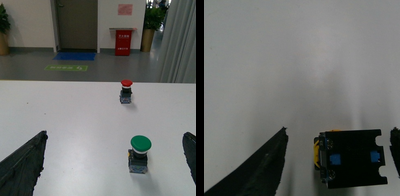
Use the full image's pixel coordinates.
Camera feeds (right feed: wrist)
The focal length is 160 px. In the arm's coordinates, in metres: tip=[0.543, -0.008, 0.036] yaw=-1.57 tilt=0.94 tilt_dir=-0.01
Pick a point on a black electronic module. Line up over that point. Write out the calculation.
Black electronic module: at (352, 157)
Where the gripper would land: (336, 134)
Gap right in the image ≈ 0.007 m
Gap up in the image ≈ -0.015 m
Image right, in the arm's axes = (cos(yaw), sin(yaw)) = (cos(-1.57), sin(-1.57)) = (0.001, -1.000)
Image up, in the arm's axes = (-sin(yaw), cos(yaw)) = (1.000, 0.001)
Move = gap right * image right + gap up * image up = 0.007 * (0.001, -1.000) + (-0.015) * (1.000, 0.001) = (-0.015, -0.007) m
Target = tip + move = (0.543, -0.008) + (-0.015, -0.007) = (0.528, -0.015) m
Length of the move = sqrt((-0.015)^2 + (-0.007)^2) = 0.017 m
Lined up already (within 0.02 m)? 0.017 < 0.02, so yes
